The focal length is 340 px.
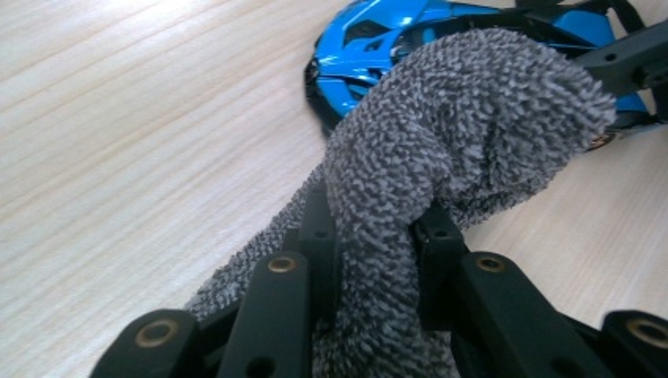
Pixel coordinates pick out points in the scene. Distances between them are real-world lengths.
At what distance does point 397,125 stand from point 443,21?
0.09 m

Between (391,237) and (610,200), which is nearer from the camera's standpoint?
(391,237)

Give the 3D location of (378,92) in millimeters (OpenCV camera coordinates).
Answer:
(11, -24, 83)

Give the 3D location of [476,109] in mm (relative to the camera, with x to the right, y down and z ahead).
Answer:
(31, -18, 75)

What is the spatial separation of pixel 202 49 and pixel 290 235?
0.10 meters

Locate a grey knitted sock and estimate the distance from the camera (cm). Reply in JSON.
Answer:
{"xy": [441, 158], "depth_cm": 7.6}

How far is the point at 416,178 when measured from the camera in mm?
74

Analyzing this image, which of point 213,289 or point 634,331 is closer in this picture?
point 634,331

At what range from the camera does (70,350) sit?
10.3 centimetres

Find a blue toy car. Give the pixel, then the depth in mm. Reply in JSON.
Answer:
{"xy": [378, 40], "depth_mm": 137}

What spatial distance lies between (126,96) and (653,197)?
239mm

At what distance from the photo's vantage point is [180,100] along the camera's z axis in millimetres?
138

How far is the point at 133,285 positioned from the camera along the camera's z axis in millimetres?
112

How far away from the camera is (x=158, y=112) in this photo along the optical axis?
0.13m

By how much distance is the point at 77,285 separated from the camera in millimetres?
109

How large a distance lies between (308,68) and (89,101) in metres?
0.09

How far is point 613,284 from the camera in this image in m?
0.14

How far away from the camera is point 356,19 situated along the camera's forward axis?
140 mm

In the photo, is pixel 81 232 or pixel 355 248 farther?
pixel 81 232
